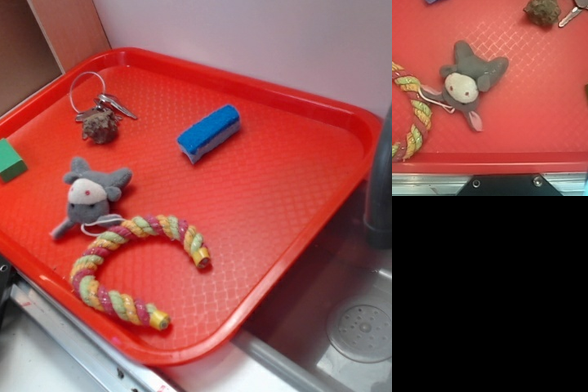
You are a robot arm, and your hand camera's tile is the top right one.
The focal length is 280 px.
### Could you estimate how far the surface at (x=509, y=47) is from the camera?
309 mm

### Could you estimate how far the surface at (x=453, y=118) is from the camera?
299 mm

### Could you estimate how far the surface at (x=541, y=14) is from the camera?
300 mm

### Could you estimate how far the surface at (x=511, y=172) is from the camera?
284 mm

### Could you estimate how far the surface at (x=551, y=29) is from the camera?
312 mm

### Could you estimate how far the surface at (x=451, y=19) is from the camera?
307 mm

